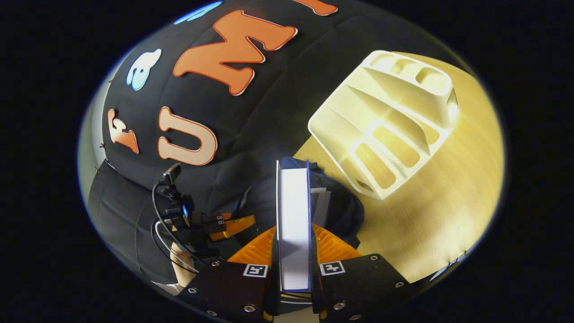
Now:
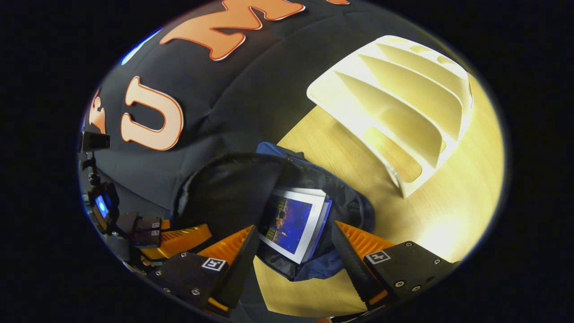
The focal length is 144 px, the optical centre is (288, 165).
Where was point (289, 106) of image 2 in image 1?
[301, 125]
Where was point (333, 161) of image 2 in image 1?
[335, 171]
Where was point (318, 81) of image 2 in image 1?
[315, 116]
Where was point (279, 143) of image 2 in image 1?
[295, 155]
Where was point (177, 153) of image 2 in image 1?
[212, 167]
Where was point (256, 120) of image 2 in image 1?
[275, 139]
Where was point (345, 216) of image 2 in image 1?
[339, 211]
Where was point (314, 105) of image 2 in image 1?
hidden
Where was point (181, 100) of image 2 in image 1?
[213, 128]
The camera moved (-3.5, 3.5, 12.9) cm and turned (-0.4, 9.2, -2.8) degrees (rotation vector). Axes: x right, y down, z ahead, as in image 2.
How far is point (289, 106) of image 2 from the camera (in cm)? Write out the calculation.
In image 1: (301, 125)
Lens distortion: too large to triangulate
Depth by eye ~ 45.3 cm
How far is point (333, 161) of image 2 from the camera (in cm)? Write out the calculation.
In image 1: (335, 171)
Lens distortion: small
Without the rotation = (335, 171) rotated by (0.4, -9.2, 2.8) degrees = (310, 171)
Shift in x = 310 - 333 = -23 px
Pixels from centre = 310 - 288 = 22 px
Depth = (focal length * move right - pixels from centre * move ahead) / shift = (144 * (-3.5) - 22 * 12.9) / (-23) = (-504 - 283.8) / (-23) = -787.8 / (-23) = 34.3 cm
